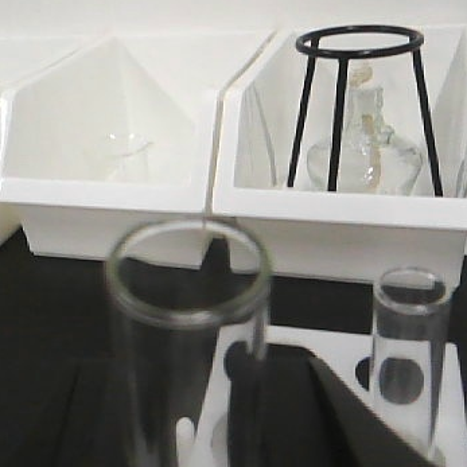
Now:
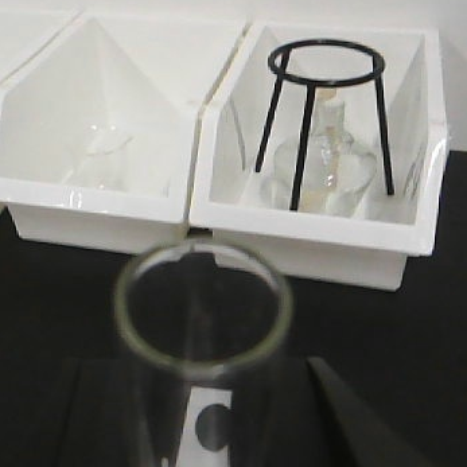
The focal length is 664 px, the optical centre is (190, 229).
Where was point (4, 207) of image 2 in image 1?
[18, 225]
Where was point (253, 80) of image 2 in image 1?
[281, 80]
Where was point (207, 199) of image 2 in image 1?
[232, 186]
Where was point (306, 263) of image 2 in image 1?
[347, 259]
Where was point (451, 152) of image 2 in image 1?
out of view
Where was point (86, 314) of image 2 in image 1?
[99, 320]
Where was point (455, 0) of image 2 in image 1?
out of view
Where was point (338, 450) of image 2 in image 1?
on the gripper
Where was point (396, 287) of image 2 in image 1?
[454, 285]
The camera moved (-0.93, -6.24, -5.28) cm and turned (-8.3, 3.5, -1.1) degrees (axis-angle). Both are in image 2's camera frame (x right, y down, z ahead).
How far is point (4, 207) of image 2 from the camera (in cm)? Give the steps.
Same point in image 1: (18, 225)
Lens distortion: small
With the camera's turn undone = (18, 225) rotated by (8.3, -3.5, 1.1) degrees = (-27, 123)
Parallax in y = 123 − 207 = -84 px
Pixels from centre = 123 − 229 = -106 px
Depth = (focal length × move down − pixels from centre × move ahead) / parallax = (664 × (-6.24) − (-106) × (-5.28)) / (-84) = (-4143.36 − 559.68) / (-84) = -4703.04 / (-84) = 56.0 cm
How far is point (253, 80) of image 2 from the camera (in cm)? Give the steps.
Same point in image 1: (281, 80)
Lens distortion: small
With the camera's turn undone = (281, 80) rotated by (8.3, -3.5, 1.1) degrees = (247, -22)
Parallax in y = -22 − 80 = -102 px
Pixels from centre = -22 − 229 = -251 px
Depth = (focal length × move down − pixels from centre × move ahead) / parallax = (664 × (-6.24) − (-251) × (-5.28)) / (-102) = (-4143.36 − 1325.28) / (-102) = -5468.64 / (-102) = 53.6 cm
